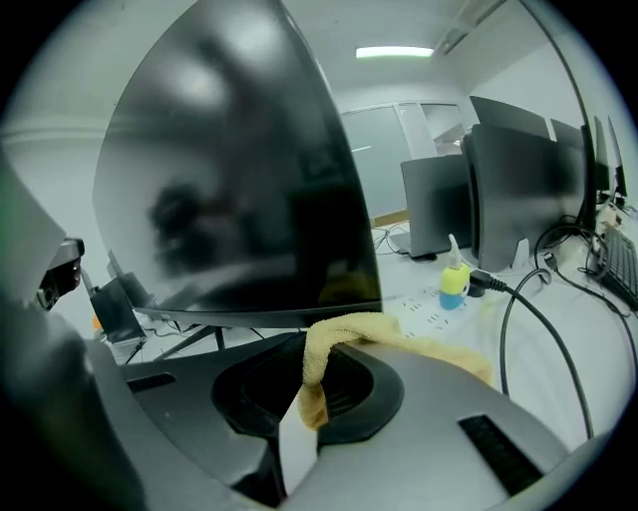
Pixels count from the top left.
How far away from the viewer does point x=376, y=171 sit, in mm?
2191 millimeters.
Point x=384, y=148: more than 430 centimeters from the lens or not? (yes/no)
No.
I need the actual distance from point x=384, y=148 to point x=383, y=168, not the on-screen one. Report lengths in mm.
341 millimeters.
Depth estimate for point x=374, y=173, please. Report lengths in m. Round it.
2.21 meters.
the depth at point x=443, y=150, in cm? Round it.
189 centimeters.
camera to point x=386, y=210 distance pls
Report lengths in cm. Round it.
240 centimeters.
